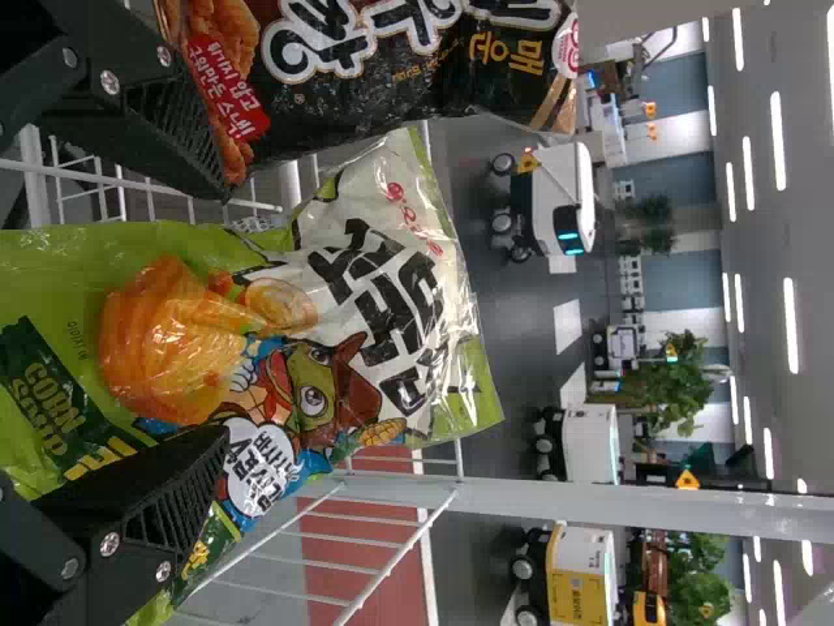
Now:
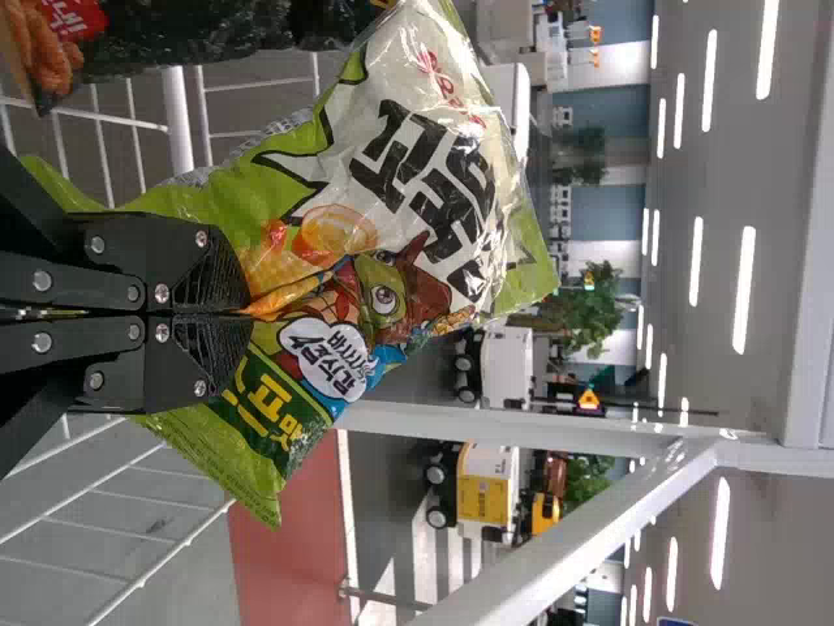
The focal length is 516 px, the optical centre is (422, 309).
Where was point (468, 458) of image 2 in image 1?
[557, 550]
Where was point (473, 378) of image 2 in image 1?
[556, 461]
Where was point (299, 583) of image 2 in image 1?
out of view
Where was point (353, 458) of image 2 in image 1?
[435, 550]
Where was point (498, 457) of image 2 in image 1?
[591, 548]
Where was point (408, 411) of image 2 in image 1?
[545, 487]
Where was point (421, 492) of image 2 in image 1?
[508, 589]
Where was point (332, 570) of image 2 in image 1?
out of view
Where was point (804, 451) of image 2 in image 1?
out of view
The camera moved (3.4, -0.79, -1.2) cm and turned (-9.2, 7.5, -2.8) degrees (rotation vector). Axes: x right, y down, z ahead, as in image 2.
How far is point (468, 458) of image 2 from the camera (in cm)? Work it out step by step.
In image 1: (557, 550)
Lens distortion: small
Without the rotation = (557, 550) rotated by (9.2, -7.5, 2.8) degrees = (472, 455)
Parallax in x = 472 - 468 = 4 px, too small to triangulate
Depth by eye ~ 411.4 cm
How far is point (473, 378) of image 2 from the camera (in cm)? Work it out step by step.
In image 1: (556, 461)
Lens distortion: small
Without the rotation = (556, 461) rotated by (9.2, -7.5, 2.8) degrees = (477, 376)
Parallax in x = 477 - 473 = 4 px, too small to triangulate
Depth by eye ~ 473.7 cm
